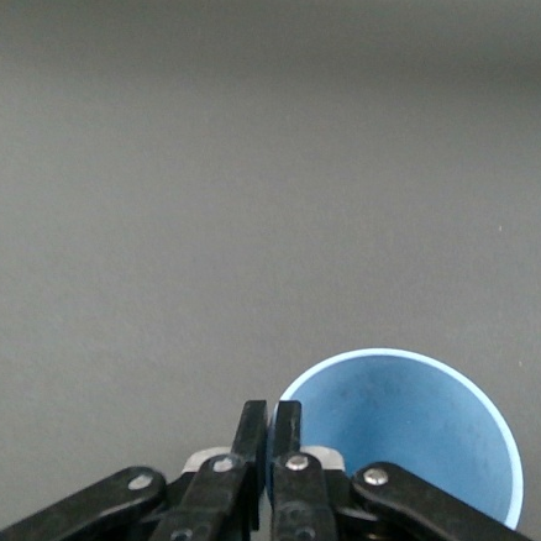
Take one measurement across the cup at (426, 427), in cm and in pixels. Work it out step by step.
Actual size ≈ 7.9 cm
Opposite edges: (292, 383), (519, 459)
Apparent size = √((519 - 292)² + (459 - 383)²) = 239 px
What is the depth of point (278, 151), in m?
0.325
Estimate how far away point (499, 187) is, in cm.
32.0
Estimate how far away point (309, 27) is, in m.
0.373
